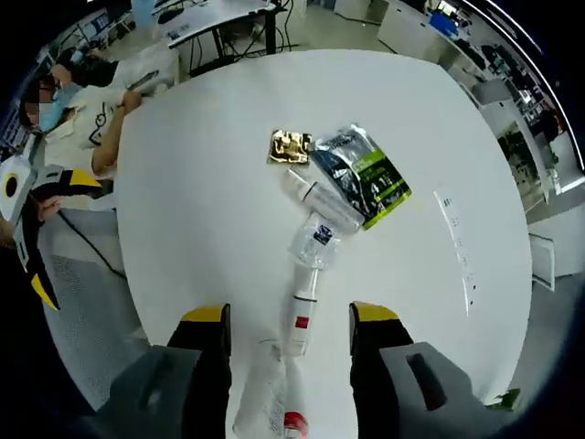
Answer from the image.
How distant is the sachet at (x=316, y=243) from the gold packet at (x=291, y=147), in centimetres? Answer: 15.3
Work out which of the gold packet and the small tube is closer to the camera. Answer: small tube
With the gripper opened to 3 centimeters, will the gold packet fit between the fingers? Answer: no
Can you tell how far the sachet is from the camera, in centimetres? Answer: 26.0
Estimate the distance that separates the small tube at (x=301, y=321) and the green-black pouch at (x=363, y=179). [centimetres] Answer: 22.1
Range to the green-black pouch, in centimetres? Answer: 28.0
